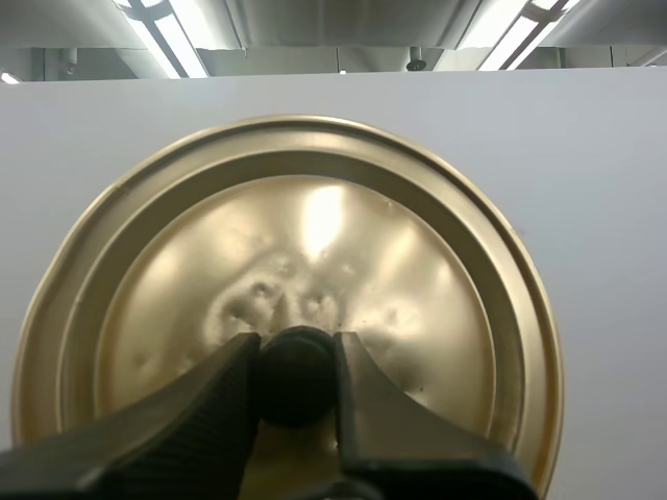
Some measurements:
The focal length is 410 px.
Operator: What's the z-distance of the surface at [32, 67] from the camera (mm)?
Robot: 2859
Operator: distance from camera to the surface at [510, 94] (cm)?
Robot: 44.8
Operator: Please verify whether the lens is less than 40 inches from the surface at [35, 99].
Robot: Yes
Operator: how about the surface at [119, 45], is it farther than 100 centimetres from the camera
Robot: Yes
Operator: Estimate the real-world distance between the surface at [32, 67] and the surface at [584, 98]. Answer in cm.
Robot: 362.8
